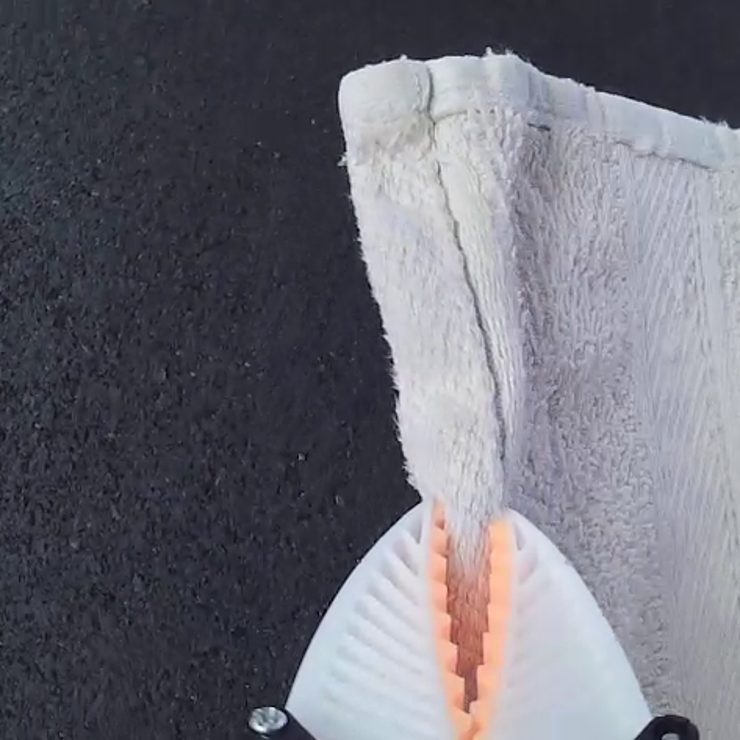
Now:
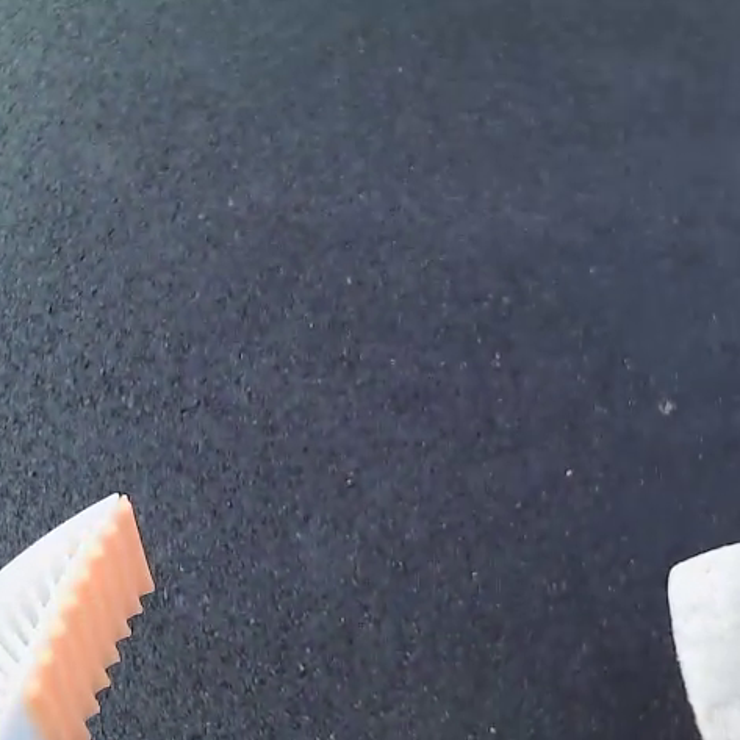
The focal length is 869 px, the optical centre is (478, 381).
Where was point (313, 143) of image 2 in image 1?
[243, 375]
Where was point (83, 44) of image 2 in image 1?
out of view
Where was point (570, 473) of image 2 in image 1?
out of view
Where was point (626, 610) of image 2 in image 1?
out of view
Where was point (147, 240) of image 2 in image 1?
out of view
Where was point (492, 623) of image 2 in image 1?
out of view
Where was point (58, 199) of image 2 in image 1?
out of view
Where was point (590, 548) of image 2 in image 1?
out of view
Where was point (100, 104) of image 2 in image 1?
out of view
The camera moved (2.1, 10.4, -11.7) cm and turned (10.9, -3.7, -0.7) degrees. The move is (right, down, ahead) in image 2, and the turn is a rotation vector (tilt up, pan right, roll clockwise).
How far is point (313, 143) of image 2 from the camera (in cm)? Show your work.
Same point in image 1: (243, 375)
Lens distortion: too large to triangulate
Depth ≈ 26.6 cm
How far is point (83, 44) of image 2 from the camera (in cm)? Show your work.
Same point in image 1: out of view, so can't triangulate
Depth ≈ 27.7 cm
